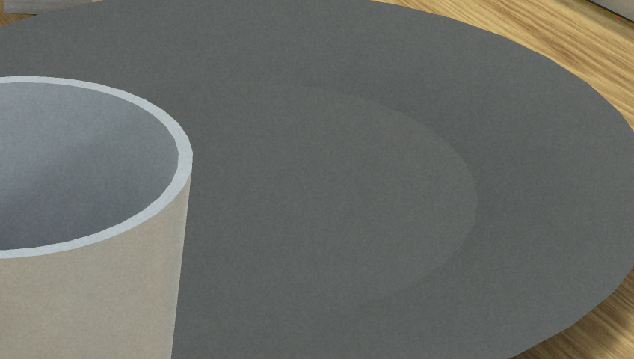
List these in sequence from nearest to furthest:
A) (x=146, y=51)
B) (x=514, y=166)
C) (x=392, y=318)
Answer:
(x=392, y=318)
(x=514, y=166)
(x=146, y=51)

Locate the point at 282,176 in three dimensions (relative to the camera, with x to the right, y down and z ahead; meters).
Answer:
(-0.011, -0.001, 0.584)

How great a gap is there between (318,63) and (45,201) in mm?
237

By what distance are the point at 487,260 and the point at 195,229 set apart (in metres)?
0.09

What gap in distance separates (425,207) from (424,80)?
0.08 m

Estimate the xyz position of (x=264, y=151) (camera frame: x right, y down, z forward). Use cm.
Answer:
(-1.7, -0.9, 59.8)

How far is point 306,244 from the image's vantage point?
1.800 feet

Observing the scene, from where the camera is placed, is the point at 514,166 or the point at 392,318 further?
the point at 514,166

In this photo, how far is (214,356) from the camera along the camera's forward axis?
1.593 ft

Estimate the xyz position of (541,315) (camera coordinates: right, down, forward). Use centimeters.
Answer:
(6.2, 3.8, 50.1)

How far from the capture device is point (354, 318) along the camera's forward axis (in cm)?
51.0

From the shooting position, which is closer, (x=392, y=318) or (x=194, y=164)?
(x=392, y=318)

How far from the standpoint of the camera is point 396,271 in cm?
53.7

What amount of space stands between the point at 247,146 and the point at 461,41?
9.8 cm

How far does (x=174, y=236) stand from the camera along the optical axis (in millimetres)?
376

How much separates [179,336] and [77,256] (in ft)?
0.48

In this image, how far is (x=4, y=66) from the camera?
2.061 feet

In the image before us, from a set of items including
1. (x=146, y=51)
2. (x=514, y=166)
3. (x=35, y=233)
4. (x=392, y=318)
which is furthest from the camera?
(x=146, y=51)

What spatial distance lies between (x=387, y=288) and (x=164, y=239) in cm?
16.8

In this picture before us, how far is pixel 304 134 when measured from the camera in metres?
0.61

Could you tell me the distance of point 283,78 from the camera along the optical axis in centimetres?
64.2

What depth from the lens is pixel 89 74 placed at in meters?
0.63
